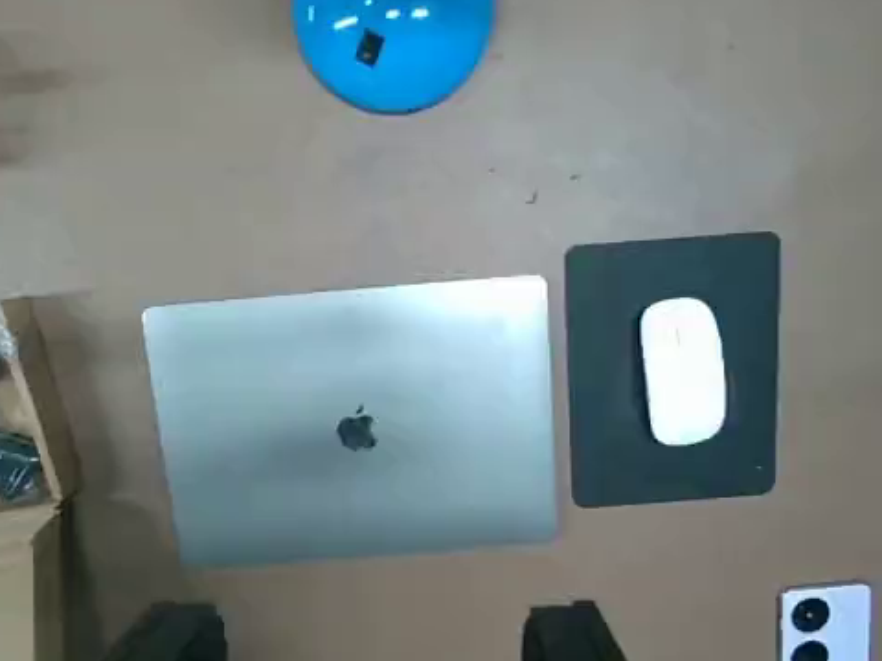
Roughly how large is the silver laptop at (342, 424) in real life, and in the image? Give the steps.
True size ~ 30.7 cm
Edges: (162, 439), (552, 407)
Size in the image = sqrt((552 - 162)**2 + (439 - 407)**2) = 391 px
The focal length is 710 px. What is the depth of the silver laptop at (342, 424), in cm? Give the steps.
Depth = focal length * true size / size in the image = 710 * 30.7 / 391 = 55.7 cm
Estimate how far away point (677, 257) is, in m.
0.534
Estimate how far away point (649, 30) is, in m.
0.502
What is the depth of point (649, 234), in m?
0.531
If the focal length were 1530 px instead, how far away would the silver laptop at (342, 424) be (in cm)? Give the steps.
Depth = focal length * true size / size in the image = 1530 * 30.7 / 391 = 120.1 cm
